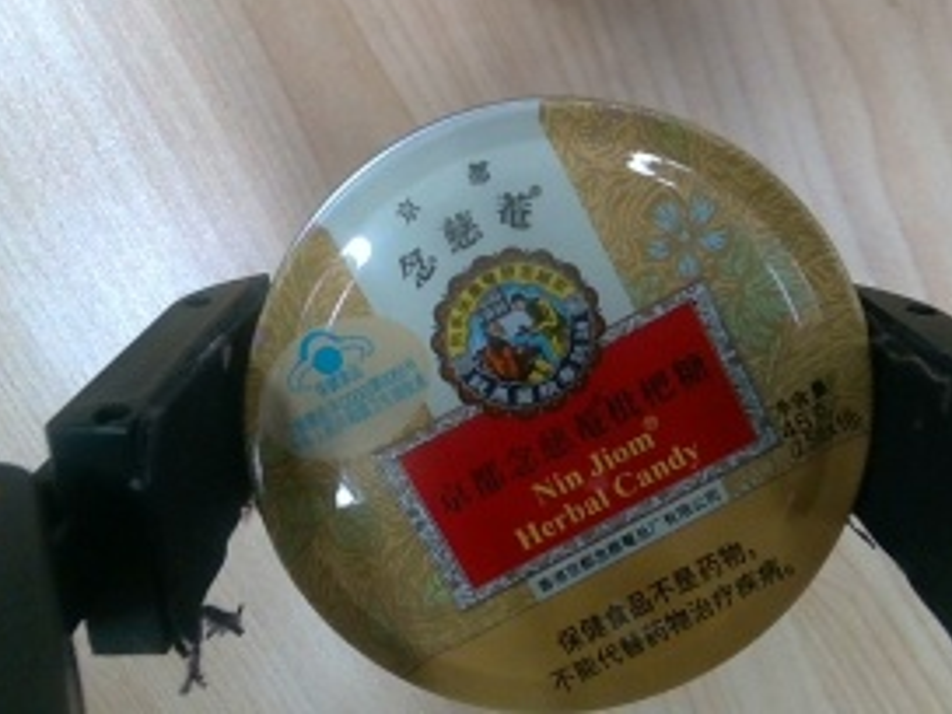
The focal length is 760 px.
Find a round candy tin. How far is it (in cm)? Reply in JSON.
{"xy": [558, 379], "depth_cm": 7.6}
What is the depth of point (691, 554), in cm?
8.0
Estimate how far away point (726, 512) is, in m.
0.080
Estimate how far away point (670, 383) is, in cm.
7.7
